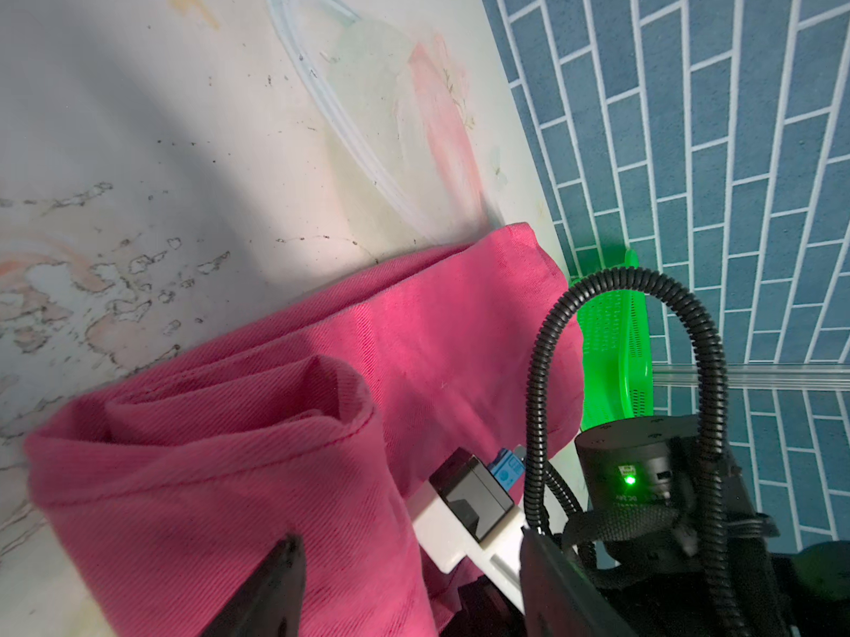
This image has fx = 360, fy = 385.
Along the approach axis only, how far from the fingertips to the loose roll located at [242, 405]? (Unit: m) 0.052 meters
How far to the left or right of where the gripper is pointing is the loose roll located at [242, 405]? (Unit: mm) Left by 66 millimeters
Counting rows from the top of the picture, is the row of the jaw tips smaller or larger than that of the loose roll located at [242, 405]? Larger
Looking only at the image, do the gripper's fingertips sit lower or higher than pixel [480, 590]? Higher
